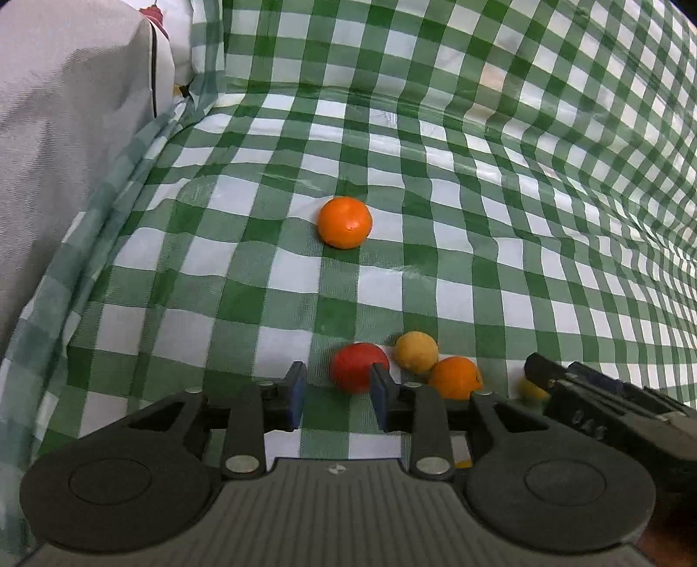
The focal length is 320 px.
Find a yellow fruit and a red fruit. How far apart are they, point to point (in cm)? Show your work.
Yellow fruit: at (417, 350), depth ~ 19.3 cm
Red fruit: at (355, 363), depth ~ 17.5 cm
Difference in the image plane ~ 3.9 cm
Depth difference = 19.3 - 17.5 = 1.8 cm
Straight-line distance = sqrt(difference in the image plane**2 + depth difference**2) = sqrt(3.9**2 + 1.8**2) = 4.3 cm
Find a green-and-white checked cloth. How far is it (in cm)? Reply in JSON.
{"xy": [435, 182], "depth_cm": 30.0}
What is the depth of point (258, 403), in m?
0.09
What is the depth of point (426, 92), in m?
0.33
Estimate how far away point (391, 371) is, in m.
0.20
